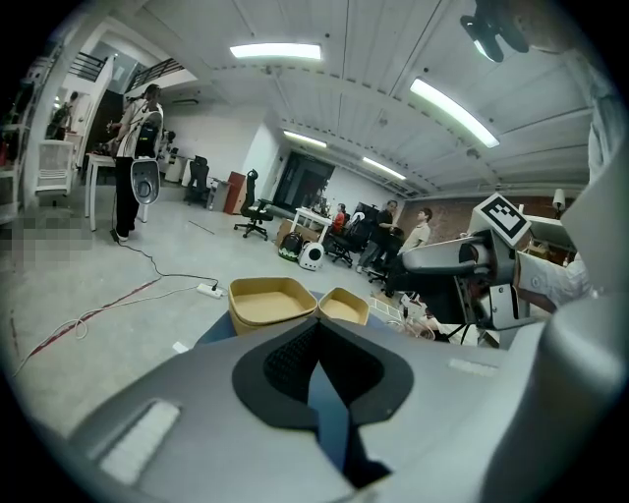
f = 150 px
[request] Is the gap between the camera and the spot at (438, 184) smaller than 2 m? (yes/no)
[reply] No.
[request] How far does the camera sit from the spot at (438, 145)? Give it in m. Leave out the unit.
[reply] 1.900
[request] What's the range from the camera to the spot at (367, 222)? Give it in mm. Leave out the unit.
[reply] 3185
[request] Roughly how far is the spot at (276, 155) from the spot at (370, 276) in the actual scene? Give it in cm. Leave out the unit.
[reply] 437.3
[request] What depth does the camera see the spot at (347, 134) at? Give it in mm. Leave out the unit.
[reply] 3009
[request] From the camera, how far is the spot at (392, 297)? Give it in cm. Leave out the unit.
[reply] 232.6
